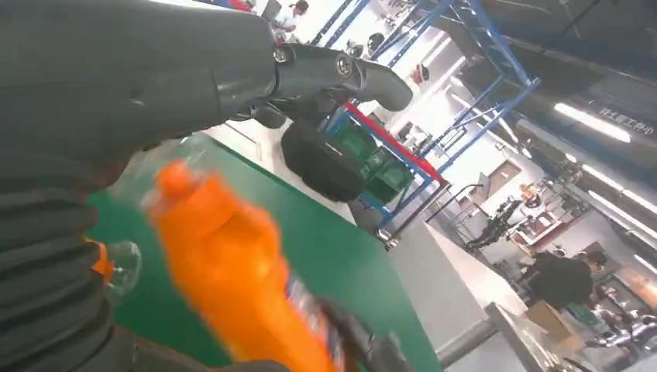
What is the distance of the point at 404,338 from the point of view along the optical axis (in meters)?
0.670

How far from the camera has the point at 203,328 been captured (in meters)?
0.374

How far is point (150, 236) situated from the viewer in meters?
0.426

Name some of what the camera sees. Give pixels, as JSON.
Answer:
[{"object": "held bottle", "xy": [233, 271]}]
